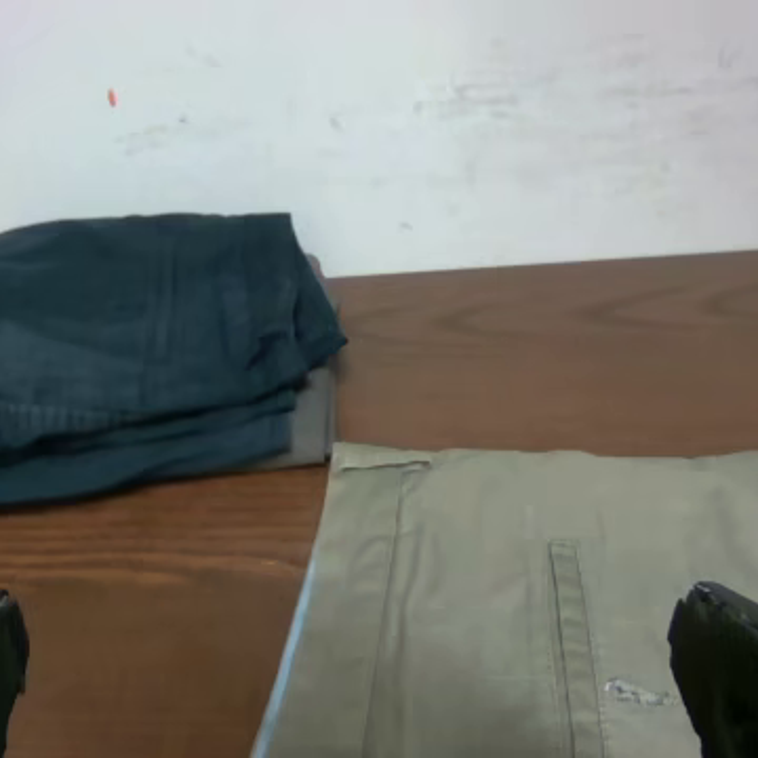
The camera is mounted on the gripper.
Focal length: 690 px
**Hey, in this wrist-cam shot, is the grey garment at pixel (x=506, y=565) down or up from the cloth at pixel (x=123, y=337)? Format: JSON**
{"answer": "down"}

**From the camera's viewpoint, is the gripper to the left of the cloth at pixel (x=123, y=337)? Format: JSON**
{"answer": false}

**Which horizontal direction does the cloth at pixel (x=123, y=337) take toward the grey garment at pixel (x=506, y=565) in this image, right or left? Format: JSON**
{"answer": "right"}

